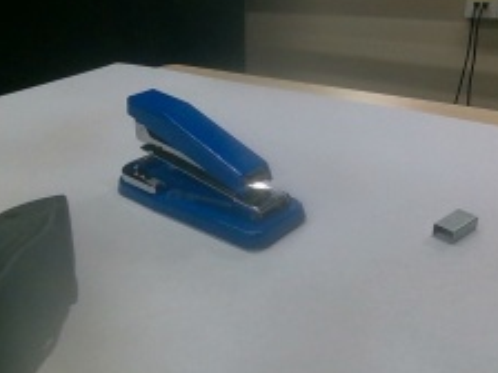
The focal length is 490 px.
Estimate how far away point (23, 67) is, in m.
0.961
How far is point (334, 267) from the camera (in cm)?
24.7
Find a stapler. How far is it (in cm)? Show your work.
Position in the image: (198, 178)
Edges: (189, 222), (226, 134)
Size in the image = sqrt((226 - 189)^2 + (222 - 134)^2) = 95 px
Real size ≈ 5.7 cm
Depth = focal length * real size / size in the image = 490 * 5.7 / 95 = 29.4 cm
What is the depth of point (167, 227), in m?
0.292
